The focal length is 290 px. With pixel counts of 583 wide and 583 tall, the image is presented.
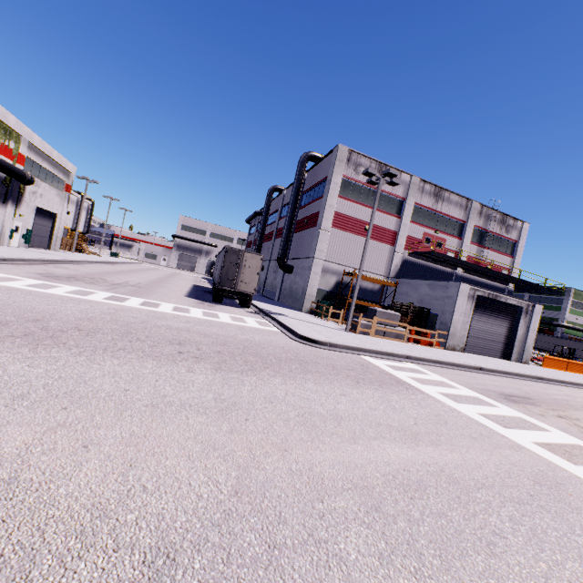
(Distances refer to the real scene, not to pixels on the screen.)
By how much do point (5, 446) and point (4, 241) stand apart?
33857 millimetres

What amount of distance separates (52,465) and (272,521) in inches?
89.9

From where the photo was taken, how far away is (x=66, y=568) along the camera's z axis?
6.74ft

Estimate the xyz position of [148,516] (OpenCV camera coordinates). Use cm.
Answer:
(-128, 202, 261)

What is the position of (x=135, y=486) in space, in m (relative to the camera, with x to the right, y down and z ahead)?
(-1.56, 1.95, 2.91)

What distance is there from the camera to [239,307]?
20.9 m

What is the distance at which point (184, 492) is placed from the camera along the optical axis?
2.98 m

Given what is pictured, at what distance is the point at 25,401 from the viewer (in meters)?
3.93

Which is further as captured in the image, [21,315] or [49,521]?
[21,315]

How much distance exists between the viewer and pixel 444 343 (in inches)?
814

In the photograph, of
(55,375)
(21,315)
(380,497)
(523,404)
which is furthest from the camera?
(523,404)

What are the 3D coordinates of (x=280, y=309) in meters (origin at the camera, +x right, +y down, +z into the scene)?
(-0.93, 1.45, 23.75)

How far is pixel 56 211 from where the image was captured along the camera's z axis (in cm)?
3550

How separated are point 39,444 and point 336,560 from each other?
3302 mm

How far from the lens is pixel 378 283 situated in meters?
27.7

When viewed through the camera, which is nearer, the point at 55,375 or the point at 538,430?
the point at 55,375

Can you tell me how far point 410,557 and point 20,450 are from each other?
4077 millimetres

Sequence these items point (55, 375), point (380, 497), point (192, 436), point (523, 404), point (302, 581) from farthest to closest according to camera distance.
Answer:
point (523, 404), point (55, 375), point (192, 436), point (380, 497), point (302, 581)

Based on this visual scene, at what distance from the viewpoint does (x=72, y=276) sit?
1758cm

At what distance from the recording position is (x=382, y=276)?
28000mm

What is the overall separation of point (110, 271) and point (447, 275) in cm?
3303

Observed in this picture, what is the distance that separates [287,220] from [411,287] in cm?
1364

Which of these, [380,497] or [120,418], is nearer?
[380,497]
